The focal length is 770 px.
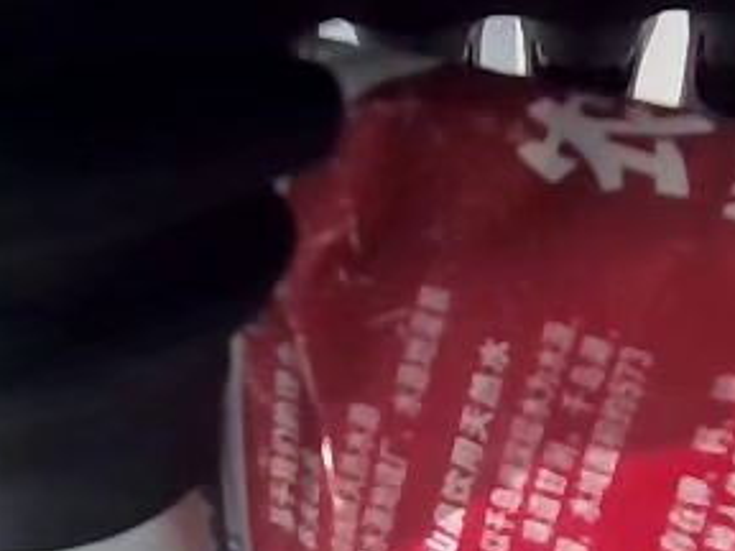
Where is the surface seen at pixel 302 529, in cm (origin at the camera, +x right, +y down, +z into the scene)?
(-0.7, 2.6, 7.9)

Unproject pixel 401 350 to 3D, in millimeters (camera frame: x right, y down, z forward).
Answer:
(3, 7, 75)

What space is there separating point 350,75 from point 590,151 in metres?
0.03

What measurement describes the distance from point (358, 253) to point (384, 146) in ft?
0.04

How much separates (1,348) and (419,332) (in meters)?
0.04

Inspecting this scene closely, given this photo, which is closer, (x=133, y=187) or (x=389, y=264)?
(x=133, y=187)

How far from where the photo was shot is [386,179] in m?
0.08

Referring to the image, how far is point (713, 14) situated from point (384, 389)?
0.05 m

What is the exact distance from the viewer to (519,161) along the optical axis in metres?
0.08

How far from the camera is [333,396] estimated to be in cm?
7.7

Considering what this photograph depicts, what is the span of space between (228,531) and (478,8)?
55 millimetres

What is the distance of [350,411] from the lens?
0.08 meters

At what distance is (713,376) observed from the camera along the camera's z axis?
6.6 cm

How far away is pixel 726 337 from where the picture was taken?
0.07 metres

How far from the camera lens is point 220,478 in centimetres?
7.7

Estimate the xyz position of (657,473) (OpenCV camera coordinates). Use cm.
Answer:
(2.7, 1.8, 6.7)

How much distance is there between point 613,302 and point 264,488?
4.0cm

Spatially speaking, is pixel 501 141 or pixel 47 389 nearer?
pixel 47 389

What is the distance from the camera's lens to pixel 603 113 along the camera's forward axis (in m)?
0.08

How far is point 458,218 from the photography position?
7.7 centimetres

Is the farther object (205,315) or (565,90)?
(565,90)
